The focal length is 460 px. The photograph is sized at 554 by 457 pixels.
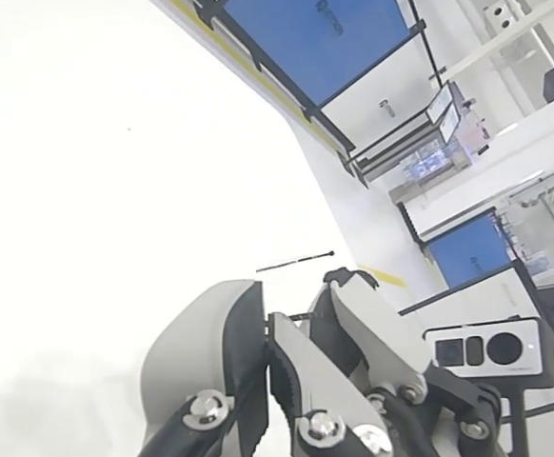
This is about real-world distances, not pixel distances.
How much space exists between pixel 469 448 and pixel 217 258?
0.765 ft

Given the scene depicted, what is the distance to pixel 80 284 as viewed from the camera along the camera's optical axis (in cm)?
22.2

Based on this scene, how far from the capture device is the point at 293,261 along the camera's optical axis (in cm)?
48.2

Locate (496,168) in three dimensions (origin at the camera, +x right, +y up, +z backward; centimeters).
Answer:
(186.0, 46.9, -384.5)

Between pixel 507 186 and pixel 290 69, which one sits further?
pixel 507 186

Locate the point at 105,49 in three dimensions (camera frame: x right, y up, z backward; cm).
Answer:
(-13.8, 13.9, -37.3)

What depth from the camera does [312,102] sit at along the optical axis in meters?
3.451

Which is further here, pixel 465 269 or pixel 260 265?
pixel 465 269

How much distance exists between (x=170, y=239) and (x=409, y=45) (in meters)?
3.457

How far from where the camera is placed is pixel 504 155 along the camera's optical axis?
3828mm

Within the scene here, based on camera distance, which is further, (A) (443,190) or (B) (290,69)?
(A) (443,190)

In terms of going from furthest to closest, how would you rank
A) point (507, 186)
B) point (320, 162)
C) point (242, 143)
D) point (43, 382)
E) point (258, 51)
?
point (507, 186), point (320, 162), point (258, 51), point (242, 143), point (43, 382)

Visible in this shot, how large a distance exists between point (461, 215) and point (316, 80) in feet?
6.127

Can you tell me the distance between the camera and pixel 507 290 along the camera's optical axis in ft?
3.178

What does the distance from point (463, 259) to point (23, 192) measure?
14.856 feet

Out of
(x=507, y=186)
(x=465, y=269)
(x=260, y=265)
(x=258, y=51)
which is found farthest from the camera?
(x=465, y=269)

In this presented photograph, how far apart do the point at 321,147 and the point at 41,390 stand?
344.7 cm

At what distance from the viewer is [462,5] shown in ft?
16.450

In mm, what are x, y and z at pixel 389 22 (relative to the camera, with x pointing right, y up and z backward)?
(719, 1279, -3080)

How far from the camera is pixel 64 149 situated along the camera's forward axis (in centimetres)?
26.9

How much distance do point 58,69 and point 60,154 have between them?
77 mm

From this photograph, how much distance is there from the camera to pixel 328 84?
10.957 feet

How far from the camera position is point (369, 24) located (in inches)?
119.34
